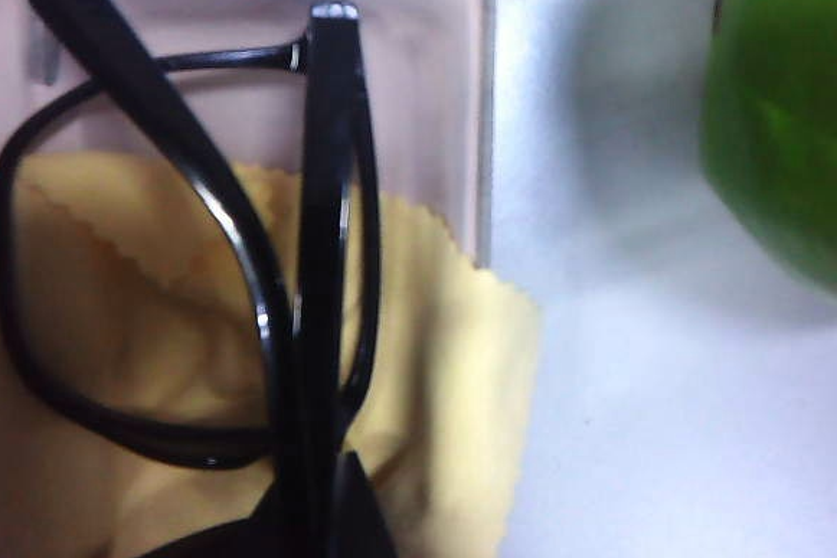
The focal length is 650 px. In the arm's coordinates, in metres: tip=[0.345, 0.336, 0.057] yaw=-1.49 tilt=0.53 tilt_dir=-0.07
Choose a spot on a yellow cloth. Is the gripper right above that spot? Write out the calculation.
Yellow cloth: pixel (477, 372)
Where the gripper would land: (323, 466)
Error right in the image: about 0.025 m
Error up in the image: about 0.010 m
Image right, in the arm's axes = (cos(yaw), sin(yaw)) = (cos(-1.49), sin(-1.49)) = (0.081, -0.997)
Image up, in the arm's axes = (-sin(yaw), cos(yaw)) = (0.997, 0.081)
Move = error right * image right + error up * image up = 0.025 * (0.081, -0.997) + 0.010 * (0.997, 0.081) = (0.012, -0.024) m
Target = tip + move = (0.345, 0.336) + (0.012, -0.024) = (0.357, 0.312) m
Length of the move = sqrt(0.012^2 + (-0.024)^2) = 0.027 m
Lined up (within 0.02 m)? 0.027 >= 0.02, so no
